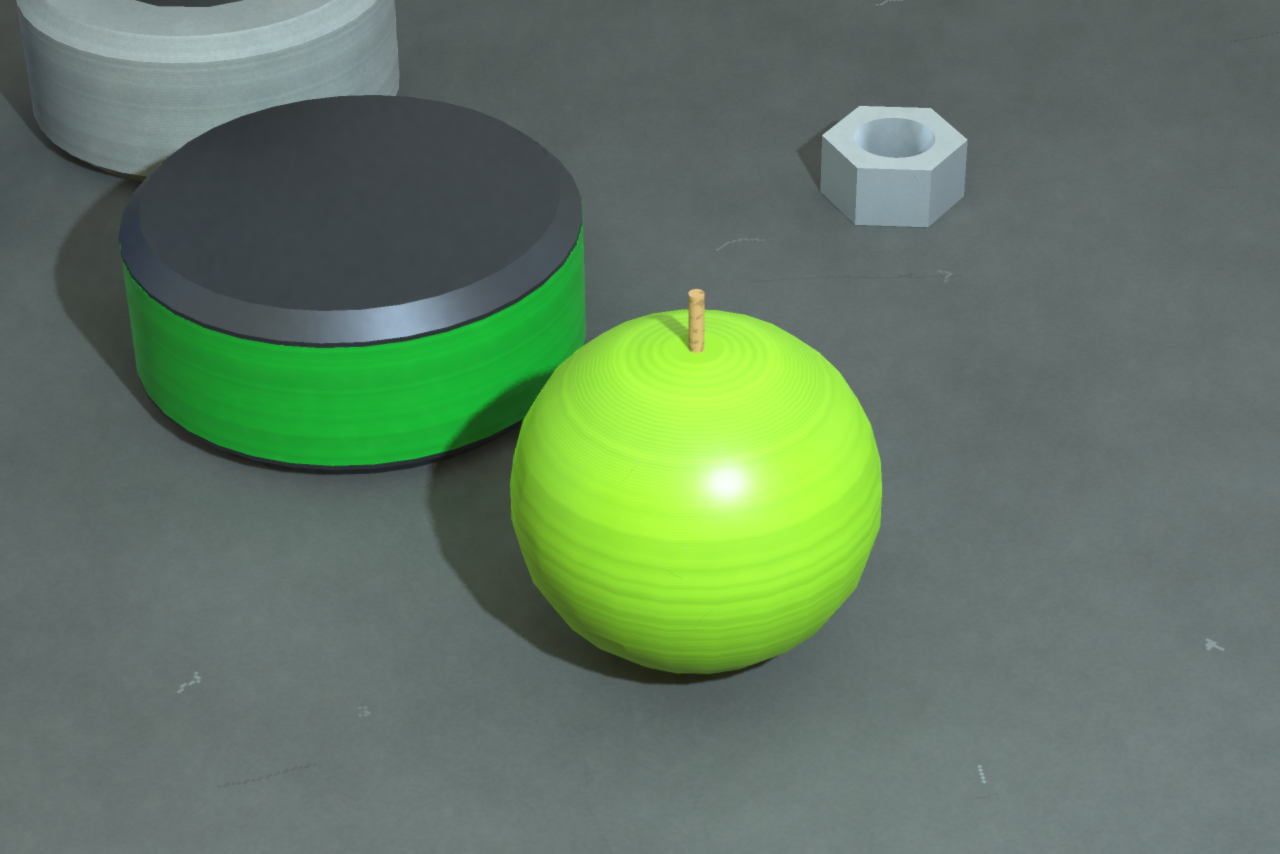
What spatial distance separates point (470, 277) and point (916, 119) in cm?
12.9

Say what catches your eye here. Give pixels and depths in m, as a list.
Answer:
- nut (893, 166): 0.566 m

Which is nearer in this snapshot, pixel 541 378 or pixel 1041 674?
pixel 1041 674

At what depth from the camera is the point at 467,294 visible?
1.612 feet

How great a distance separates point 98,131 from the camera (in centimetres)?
58.3

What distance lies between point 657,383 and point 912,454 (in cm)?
9.0

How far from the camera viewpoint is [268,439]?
49.9 cm

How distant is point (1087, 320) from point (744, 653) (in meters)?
0.137

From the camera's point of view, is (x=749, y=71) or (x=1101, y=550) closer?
(x=1101, y=550)

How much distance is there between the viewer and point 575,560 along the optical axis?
43.4cm

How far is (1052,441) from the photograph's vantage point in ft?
1.680

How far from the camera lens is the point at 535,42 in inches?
25.20

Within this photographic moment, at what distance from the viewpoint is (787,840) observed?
428 mm

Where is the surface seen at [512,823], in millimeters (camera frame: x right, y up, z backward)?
(-20, -61, -432)

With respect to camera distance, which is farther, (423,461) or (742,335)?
(423,461)

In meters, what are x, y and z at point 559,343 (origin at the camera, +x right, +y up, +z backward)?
(-0.015, 0.015, -0.513)

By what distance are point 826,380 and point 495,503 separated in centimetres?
8.1

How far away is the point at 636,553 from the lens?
428 mm
